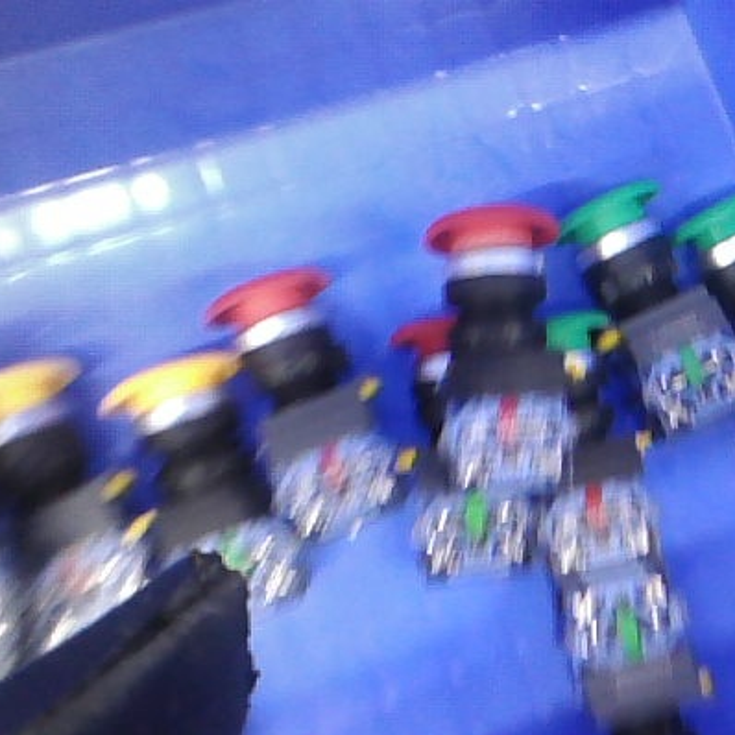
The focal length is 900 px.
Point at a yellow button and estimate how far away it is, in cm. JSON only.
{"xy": [15, 388], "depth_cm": 24.8}
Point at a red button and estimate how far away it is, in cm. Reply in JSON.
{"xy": [266, 296], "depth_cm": 26.2}
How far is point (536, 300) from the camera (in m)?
0.249
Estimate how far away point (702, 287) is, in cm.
27.9
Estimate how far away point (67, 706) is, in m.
0.077
